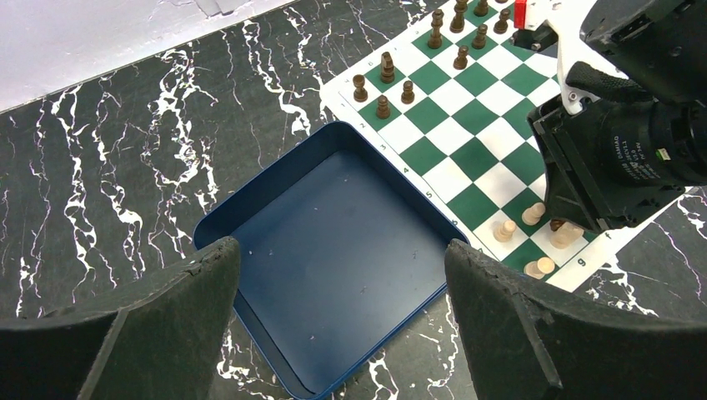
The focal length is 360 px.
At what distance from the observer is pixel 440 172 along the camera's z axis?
0.371m

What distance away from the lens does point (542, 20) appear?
22.5 centimetres

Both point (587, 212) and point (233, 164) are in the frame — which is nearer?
point (587, 212)

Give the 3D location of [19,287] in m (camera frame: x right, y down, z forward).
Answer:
(-0.357, 0.092, 0.388)

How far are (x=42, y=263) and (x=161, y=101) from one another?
232 mm

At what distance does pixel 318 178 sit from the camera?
0.387m

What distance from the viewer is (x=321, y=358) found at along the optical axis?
32.0 centimetres

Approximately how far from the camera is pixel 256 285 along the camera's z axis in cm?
35.3

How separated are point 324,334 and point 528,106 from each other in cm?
31.7

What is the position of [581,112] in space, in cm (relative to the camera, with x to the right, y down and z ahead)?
(14.9, -5.7, 22.6)

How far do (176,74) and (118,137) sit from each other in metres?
0.111

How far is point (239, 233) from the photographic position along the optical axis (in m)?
0.375

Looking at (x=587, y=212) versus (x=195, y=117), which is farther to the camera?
(x=195, y=117)

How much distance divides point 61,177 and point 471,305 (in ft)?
1.668

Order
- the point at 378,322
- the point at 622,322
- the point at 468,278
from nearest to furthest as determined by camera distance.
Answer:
the point at 622,322
the point at 468,278
the point at 378,322

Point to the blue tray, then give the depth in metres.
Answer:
(275, 180), 0.360 metres

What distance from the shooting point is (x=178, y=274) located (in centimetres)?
10.0

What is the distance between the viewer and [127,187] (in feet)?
1.373
